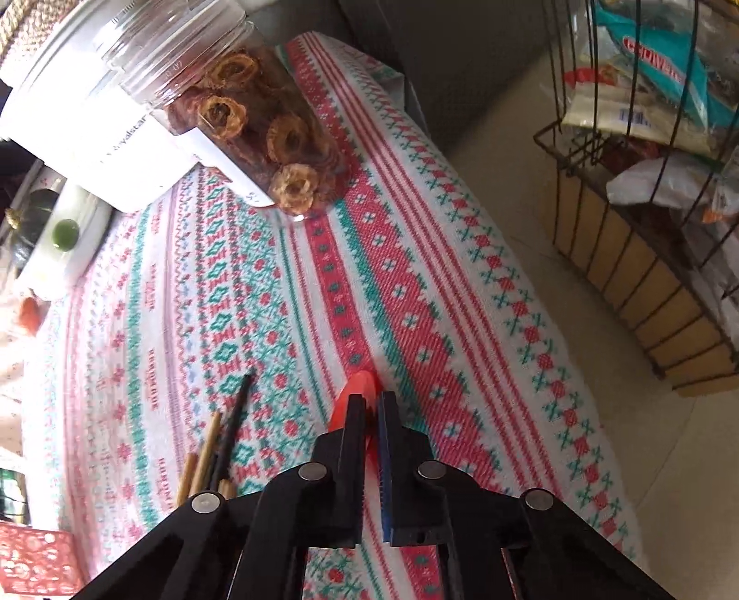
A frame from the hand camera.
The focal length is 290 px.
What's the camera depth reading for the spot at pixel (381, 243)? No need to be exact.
16 cm
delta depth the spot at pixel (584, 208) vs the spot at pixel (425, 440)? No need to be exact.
17 cm
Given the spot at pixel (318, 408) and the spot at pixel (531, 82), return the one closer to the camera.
the spot at pixel (318, 408)
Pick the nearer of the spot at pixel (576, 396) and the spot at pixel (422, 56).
the spot at pixel (576, 396)
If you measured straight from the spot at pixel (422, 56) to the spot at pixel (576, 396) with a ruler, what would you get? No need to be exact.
46 cm
